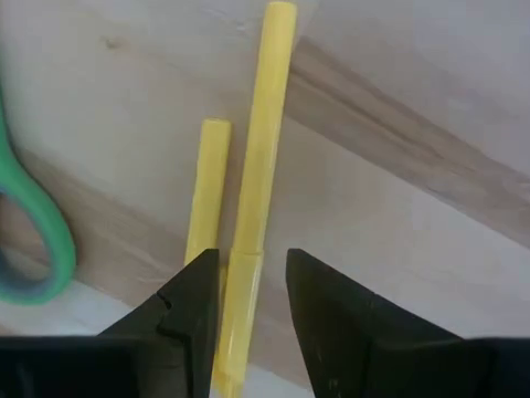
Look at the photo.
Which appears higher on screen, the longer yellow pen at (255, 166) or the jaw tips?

The longer yellow pen at (255, 166) is higher in the picture.

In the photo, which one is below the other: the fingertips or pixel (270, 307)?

Pixel (270, 307) appears below the fingertips in the photo.

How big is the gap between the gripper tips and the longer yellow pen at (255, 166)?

The fingertips are 3.0 cm from the longer yellow pen at (255, 166).

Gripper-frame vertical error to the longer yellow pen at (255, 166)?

The TCP, moving up or down in the gripper frame to center on the longer yellow pen at (255, 166), needs to go 2.6 cm up.

